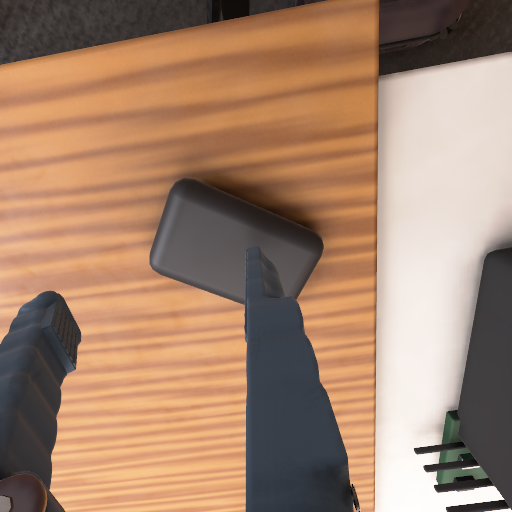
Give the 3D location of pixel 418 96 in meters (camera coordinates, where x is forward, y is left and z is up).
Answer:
(0.225, -0.135, 0.132)

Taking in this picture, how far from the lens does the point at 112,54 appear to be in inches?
7.71

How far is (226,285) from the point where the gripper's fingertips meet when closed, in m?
0.049

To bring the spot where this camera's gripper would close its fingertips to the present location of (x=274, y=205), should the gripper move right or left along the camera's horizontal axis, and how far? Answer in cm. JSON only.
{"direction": "right", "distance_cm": 2.1}

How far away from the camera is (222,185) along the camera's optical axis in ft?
0.766

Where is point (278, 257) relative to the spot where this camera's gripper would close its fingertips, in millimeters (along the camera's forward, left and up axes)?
(33, -24, 9)

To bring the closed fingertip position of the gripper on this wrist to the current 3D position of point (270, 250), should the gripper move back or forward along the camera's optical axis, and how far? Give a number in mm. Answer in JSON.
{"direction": "forward", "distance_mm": 30}

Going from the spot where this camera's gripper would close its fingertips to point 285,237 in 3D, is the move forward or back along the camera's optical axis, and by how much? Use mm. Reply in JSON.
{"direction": "forward", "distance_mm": 27}

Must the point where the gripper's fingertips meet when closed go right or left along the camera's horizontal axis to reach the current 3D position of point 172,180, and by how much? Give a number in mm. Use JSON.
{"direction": "left", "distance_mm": 66}

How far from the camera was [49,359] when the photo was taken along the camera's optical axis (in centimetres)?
13.4

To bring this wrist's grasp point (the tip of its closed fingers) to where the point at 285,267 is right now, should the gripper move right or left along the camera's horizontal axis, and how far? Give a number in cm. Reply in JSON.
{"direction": "right", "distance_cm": 3.0}

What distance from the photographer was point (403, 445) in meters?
0.398

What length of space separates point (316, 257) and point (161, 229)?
0.130 meters

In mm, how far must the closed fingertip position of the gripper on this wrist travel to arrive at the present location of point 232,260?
36

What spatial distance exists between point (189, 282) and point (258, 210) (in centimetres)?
8.6

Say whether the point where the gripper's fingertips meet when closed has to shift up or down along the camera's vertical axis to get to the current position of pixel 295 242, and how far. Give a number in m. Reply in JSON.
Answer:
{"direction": "up", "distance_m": 0.022}

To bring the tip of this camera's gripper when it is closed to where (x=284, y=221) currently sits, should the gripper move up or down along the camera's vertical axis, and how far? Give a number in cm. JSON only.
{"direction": "up", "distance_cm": 3.9}

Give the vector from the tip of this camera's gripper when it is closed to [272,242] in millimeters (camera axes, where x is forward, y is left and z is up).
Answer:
(27, -18, 22)

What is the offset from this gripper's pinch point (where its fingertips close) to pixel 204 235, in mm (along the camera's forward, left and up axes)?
(23, 36, 27)

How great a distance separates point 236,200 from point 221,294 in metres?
0.083
